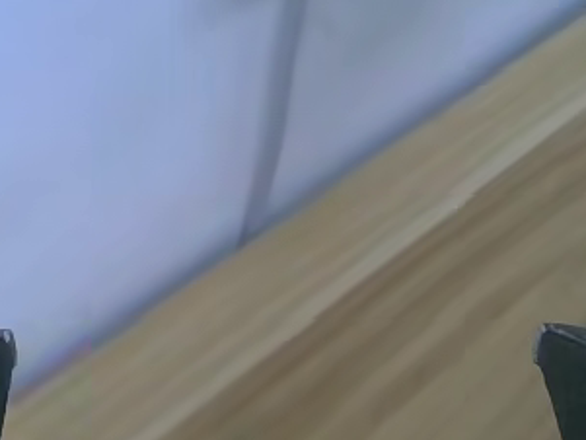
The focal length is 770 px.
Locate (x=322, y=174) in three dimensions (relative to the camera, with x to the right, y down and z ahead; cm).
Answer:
(1.4, -2.4, 42.2)

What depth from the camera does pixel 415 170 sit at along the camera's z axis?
16.90 inches

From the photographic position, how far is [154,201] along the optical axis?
0.307 metres

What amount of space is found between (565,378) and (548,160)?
35.6 cm

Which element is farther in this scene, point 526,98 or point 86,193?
point 526,98

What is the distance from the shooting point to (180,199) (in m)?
0.320

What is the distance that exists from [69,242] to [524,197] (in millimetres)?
247

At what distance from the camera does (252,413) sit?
0.325 meters

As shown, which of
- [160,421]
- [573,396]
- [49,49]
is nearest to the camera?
[573,396]

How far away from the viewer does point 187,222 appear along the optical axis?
0.336 metres

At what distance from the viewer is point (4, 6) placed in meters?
0.200

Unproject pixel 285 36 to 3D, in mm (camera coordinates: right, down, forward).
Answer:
(-4, -71, 307)

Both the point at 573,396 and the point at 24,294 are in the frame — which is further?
the point at 24,294

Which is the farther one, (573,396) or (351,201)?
(351,201)

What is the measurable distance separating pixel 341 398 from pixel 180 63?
0.158 meters

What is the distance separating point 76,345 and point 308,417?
0.104m

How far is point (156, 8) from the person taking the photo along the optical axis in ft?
0.803

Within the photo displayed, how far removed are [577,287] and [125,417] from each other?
0.222m

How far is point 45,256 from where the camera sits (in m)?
0.271

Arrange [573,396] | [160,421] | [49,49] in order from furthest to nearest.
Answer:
[160,421]
[49,49]
[573,396]

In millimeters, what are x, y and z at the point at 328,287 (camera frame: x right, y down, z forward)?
(16, 33, 373)

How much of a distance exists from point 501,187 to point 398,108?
0.238ft

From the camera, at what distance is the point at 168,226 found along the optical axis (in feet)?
1.070
